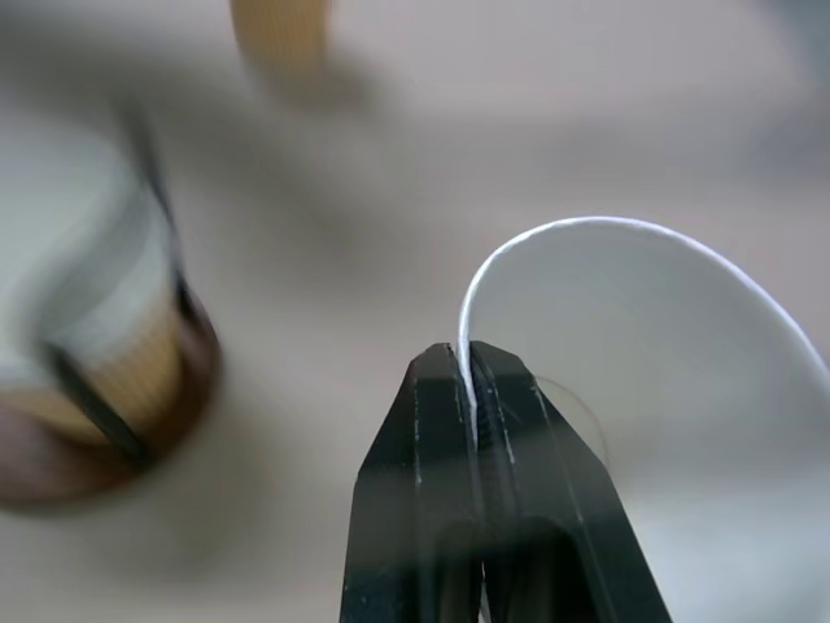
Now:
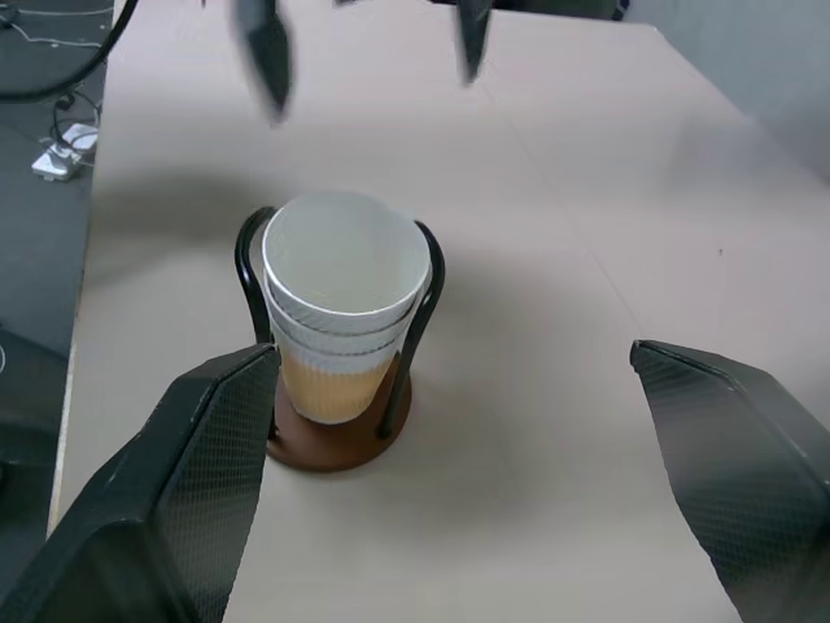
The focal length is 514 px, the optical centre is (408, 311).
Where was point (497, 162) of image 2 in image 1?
[453, 66]
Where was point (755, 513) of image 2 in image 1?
on the gripper
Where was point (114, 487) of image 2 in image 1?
on the gripper
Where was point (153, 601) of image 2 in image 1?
on the gripper
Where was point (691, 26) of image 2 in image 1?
out of view
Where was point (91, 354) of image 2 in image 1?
out of view
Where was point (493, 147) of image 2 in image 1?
[454, 45]
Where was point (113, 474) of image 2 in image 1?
on the gripper
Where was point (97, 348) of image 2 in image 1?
out of view
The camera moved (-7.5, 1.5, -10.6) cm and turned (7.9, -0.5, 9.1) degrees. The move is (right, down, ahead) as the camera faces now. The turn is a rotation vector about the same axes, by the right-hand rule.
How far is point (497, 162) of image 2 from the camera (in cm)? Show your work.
Match in image 1: (453, 66)
Lens distortion: small
Corrected for the turn = (453, 66) rotated by (-7.9, 0.5, -9.1) degrees = (423, 144)
Parallax in x = 423 − 497 = -74 px
Pixels from centre = 423 − 408 = 15 px
Depth = (focal length × move right − pixels from centre × move ahead) / parallax = (514 × (-7.5) − 15 × (-10.6)) / (-74) = (-3855 − (-159)) / (-74) = -3696 / (-74) = 49.9 cm
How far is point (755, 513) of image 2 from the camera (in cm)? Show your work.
Match in image 1: it moves with the camera, so can't triangulate
Depth by eye ≈ 6.8 cm
